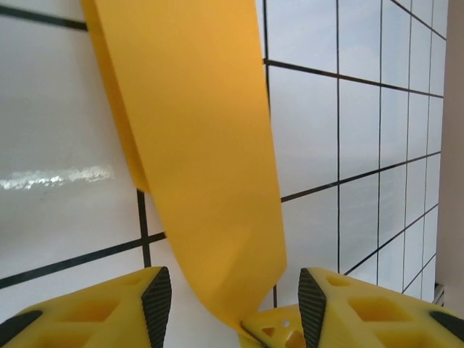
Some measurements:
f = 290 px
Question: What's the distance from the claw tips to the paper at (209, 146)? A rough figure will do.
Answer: 0.09 m

